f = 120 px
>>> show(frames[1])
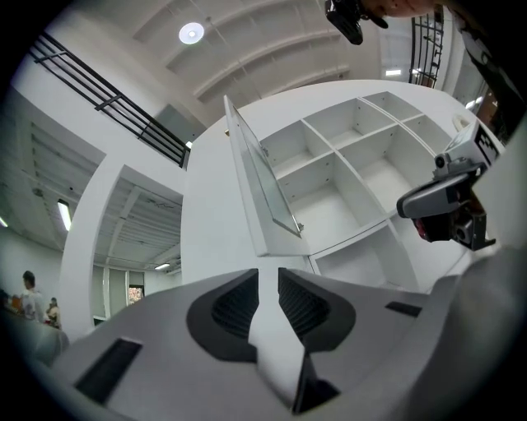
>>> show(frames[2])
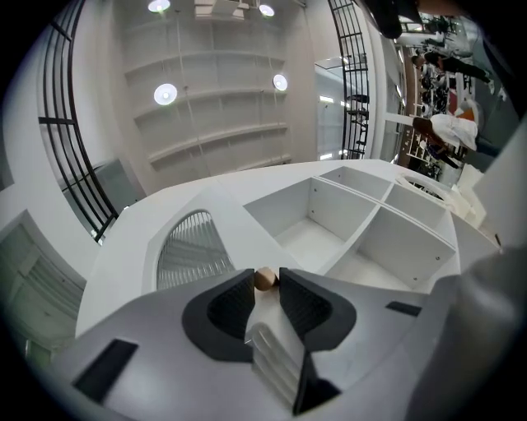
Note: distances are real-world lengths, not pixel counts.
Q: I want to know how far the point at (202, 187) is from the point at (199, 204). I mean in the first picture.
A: ~0.204 m
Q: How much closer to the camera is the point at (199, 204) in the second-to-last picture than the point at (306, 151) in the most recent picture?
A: 3.621 m
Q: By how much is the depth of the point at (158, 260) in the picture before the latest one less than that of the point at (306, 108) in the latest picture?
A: 0.516 m
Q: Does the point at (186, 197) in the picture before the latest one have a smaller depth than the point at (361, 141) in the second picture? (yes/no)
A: yes
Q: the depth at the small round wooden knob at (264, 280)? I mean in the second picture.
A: ~0.112 m
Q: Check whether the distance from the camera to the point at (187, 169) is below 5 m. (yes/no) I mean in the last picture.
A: yes
